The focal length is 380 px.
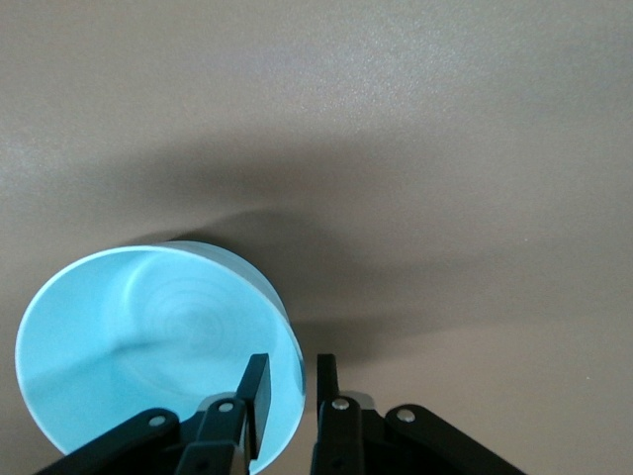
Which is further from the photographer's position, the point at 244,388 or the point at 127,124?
the point at 127,124

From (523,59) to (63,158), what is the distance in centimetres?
21.7

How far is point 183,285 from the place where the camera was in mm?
198

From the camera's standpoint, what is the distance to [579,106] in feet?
0.56

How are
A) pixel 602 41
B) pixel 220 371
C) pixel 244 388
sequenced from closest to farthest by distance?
pixel 244 388
pixel 602 41
pixel 220 371

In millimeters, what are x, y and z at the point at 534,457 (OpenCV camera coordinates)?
(129, 131, 226)

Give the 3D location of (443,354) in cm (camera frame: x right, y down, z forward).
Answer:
(6.8, 6.3, 20.8)

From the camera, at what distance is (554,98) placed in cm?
17.1

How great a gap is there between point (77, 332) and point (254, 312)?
8.5 centimetres

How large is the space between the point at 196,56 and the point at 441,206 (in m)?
0.13

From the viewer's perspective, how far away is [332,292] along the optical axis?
19.8cm

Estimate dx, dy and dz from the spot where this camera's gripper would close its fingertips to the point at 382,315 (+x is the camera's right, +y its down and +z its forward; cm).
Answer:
(4.4, -2.0, 3.8)

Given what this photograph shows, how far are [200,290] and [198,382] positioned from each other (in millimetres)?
56

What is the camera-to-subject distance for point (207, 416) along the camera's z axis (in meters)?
0.11

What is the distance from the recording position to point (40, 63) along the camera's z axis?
170 millimetres

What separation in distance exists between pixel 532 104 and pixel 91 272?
21.1cm

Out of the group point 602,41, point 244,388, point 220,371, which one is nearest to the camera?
point 244,388

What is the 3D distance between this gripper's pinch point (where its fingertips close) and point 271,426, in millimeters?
28

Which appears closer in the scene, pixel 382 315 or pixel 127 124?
pixel 127 124

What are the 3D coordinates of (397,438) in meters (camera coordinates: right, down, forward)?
(0.022, 0.055, 0.106)

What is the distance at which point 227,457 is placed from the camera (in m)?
0.09

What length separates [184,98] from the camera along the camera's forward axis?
0.17 metres

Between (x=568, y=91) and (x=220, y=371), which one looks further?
(x=220, y=371)

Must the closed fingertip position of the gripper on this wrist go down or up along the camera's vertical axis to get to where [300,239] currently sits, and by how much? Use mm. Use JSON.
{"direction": "up", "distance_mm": 59}

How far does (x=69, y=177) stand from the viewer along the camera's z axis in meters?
0.18

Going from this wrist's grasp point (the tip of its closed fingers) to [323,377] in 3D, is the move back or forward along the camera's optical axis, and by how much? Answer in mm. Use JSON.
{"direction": "back", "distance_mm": 23}

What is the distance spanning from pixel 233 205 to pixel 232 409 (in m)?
0.10
